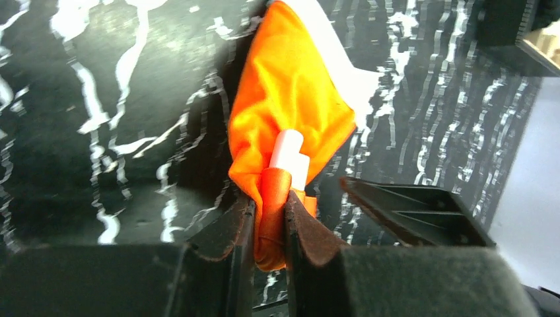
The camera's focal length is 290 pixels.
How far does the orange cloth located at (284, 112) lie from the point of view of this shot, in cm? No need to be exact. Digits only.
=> 16
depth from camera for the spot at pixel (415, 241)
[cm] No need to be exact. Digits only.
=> 17
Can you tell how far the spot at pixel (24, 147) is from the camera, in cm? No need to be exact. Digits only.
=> 13
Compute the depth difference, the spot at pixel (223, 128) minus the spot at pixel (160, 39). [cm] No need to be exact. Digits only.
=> 3
